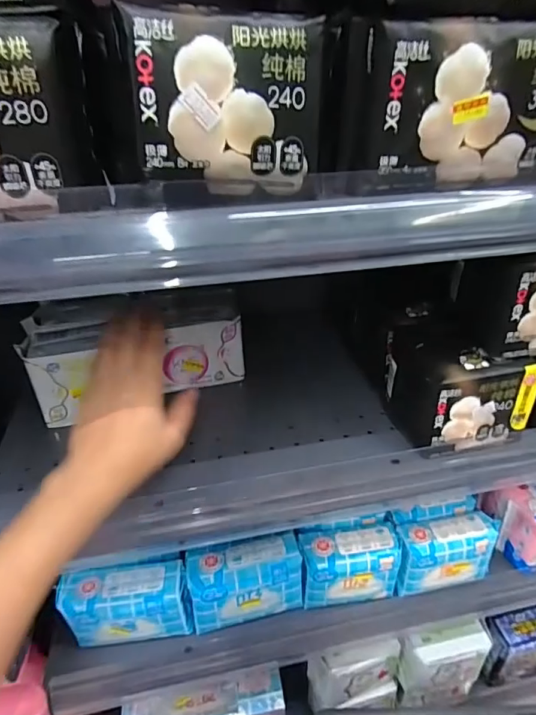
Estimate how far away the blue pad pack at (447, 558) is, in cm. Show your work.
Edges: (401, 559), (497, 540)
Actual size ~ 11.6 cm
Apparent size = sqrt((497 - 401)**2 + (559 - 540)**2) = 98 px
Focal length ~ 460 px
Distance = focal length * actual size / apparent size = 460 * 11.6 / 98 = 54.4 cm
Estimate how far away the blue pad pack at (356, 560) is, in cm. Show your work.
Edges: (304, 571), (401, 559)
Actual size ~ 11.5 cm
Apparent size = sqrt((401 - 304)**2 + (571 - 559)**2) = 98 px
Distance = focal length * actual size / apparent size = 460 * 11.5 / 98 = 54.0 cm
